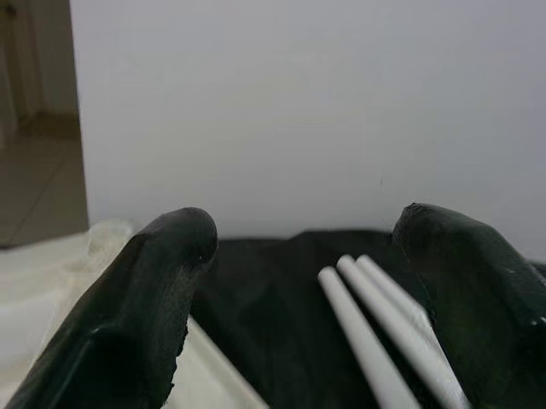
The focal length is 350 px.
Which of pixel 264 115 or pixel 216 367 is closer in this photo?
pixel 216 367

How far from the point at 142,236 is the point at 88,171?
48.6 centimetres

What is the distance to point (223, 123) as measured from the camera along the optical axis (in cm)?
53.4

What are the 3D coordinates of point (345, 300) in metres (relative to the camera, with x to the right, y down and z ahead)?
(0.090, 0.132, 0.472)

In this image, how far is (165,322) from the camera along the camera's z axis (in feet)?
0.228

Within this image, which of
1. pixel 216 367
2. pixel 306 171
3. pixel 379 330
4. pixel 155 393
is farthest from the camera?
pixel 306 171

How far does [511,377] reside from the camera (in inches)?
2.34

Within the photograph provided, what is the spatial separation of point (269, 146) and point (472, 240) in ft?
1.698

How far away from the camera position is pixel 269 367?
0.359 m

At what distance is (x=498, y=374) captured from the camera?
0.203 feet

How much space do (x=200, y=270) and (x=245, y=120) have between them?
47.4 cm

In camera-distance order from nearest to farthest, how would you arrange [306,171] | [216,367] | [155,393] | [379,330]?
1. [155,393]
2. [216,367]
3. [379,330]
4. [306,171]

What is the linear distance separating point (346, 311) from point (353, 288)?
0.061 m

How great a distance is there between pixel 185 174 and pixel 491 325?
0.522m

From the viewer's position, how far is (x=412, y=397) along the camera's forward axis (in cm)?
33.9

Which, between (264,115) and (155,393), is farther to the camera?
(264,115)

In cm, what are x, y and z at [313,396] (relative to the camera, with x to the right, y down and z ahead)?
(3.3, 18.7, 33.3)

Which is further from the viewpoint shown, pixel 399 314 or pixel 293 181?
pixel 293 181

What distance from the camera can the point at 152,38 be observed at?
44.7 centimetres

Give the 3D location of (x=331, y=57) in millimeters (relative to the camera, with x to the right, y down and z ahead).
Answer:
(80, -223, 524)

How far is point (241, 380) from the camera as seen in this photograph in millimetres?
330

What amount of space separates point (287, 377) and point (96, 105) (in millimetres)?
418

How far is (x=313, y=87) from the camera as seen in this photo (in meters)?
0.544
